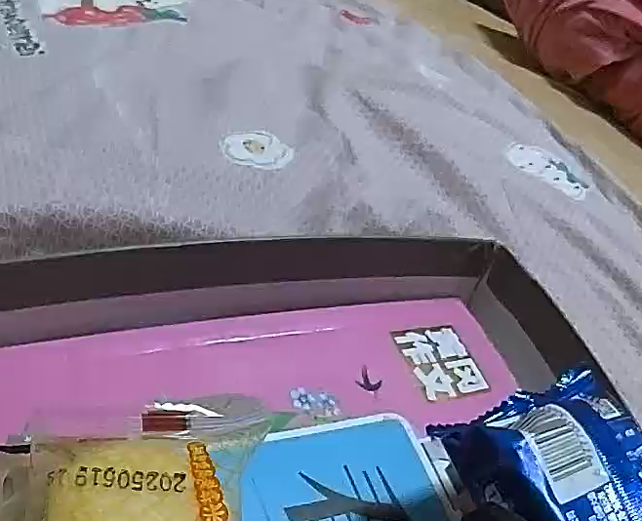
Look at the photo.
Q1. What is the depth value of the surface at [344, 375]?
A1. around 7.9 in

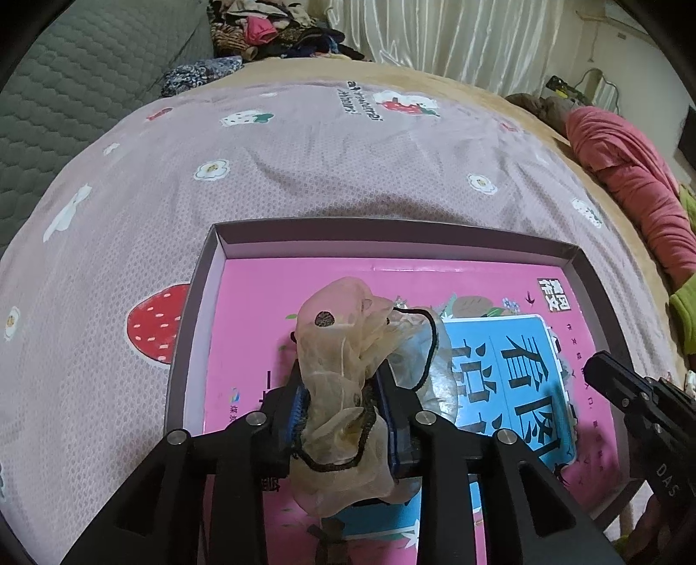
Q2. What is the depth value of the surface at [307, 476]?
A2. around 3.0 in

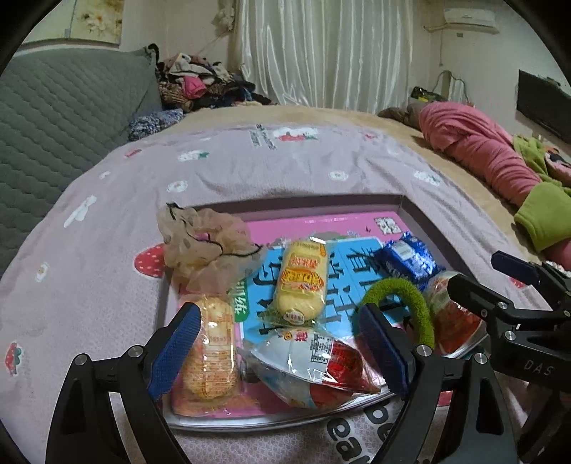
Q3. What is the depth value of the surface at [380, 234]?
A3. around 10.3 in

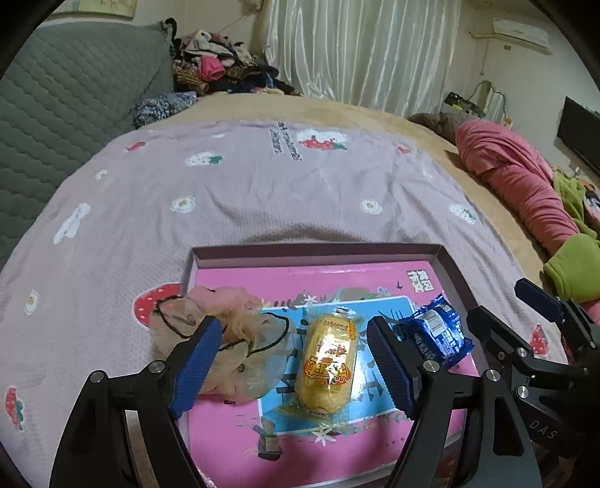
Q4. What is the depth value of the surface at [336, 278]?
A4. around 9.7 in

